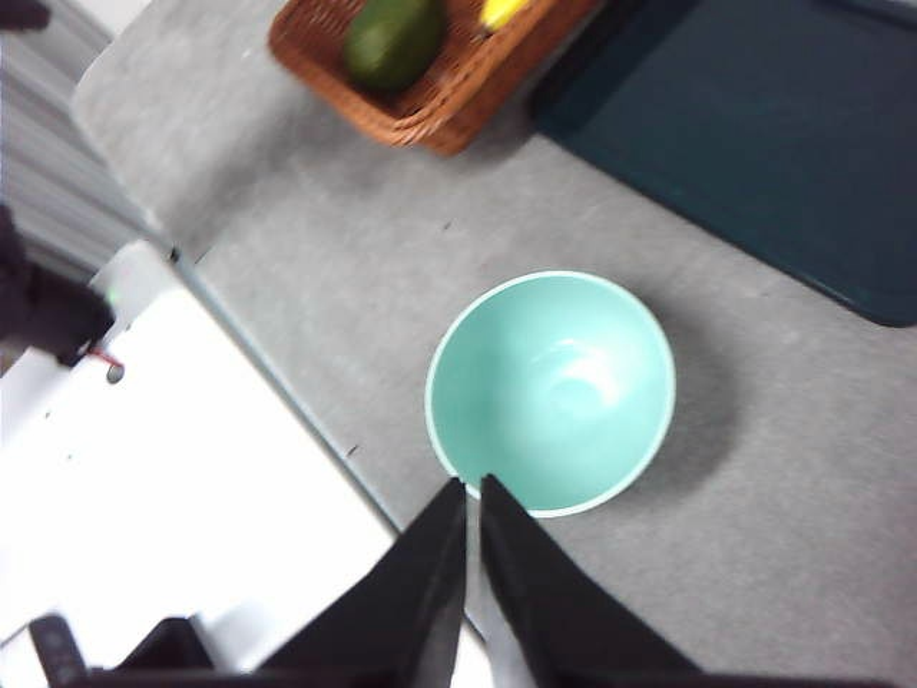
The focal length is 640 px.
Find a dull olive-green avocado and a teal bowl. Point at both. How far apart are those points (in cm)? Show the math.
Dull olive-green avocado: at (393, 39), depth ≈ 44.9 cm
Teal bowl: at (552, 376), depth ≈ 36.1 cm
Difference across the image ≈ 24.9 cm
Depth difference = 44.9 − 36.1 = 8.8 cm
Distance = √(difference across the image² + depth difference²) = √(24.9² + 8.8²) = 26.4 cm
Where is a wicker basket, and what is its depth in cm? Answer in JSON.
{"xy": [440, 113], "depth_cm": 38.2}
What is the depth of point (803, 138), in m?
0.35
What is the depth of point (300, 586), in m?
0.38
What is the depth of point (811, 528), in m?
0.29
